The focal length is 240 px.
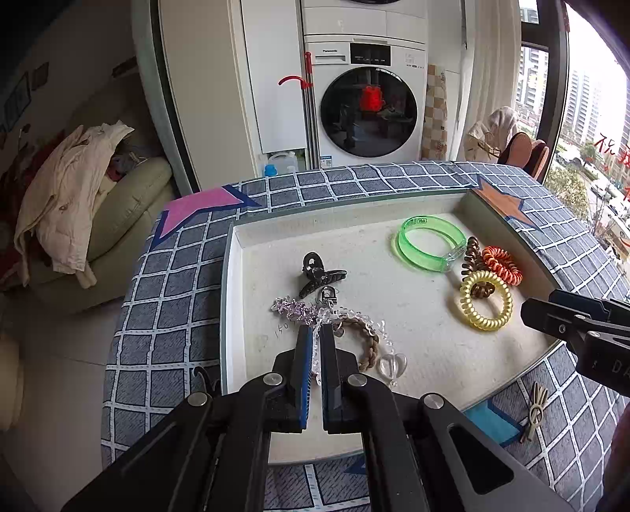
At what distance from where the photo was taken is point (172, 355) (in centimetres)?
17.4

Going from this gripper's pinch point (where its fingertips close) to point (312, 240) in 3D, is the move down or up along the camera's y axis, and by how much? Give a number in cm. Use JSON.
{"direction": "up", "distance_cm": 6.5}

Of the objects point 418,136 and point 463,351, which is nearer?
point 463,351

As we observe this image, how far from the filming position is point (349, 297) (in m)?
0.201

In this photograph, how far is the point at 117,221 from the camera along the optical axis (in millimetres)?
574

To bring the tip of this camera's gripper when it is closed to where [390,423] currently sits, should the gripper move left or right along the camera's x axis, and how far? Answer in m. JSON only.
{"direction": "right", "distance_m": 0.020}

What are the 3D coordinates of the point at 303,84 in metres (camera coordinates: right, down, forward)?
(-0.053, -0.705, 0.728)

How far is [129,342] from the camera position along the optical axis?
0.595 feet

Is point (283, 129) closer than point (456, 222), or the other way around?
point (456, 222)

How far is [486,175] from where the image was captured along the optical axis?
0.359m

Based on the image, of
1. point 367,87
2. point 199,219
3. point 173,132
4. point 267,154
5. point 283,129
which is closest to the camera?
point 199,219

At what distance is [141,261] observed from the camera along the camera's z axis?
0.257 meters

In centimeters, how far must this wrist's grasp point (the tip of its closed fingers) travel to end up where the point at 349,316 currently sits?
5.4

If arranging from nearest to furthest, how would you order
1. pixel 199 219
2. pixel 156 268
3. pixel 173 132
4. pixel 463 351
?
pixel 463 351 → pixel 156 268 → pixel 199 219 → pixel 173 132

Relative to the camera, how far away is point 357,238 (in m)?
0.249

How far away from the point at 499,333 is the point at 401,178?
0.895ft

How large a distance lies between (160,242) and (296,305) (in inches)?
9.05

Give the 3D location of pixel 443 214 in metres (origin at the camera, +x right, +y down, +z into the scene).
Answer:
(0.159, -0.070, 0.274)

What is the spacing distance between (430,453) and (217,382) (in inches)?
6.19

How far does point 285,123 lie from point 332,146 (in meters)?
0.270

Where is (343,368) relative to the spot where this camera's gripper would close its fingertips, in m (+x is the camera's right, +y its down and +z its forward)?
(0.010, 0.001, -0.047)

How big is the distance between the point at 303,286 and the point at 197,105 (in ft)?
2.870

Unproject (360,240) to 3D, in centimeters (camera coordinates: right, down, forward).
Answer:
(4.4, -3.0, 24.8)

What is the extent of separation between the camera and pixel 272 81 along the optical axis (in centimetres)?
87.5

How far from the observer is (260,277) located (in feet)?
0.738

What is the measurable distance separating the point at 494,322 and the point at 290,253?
0.202 metres
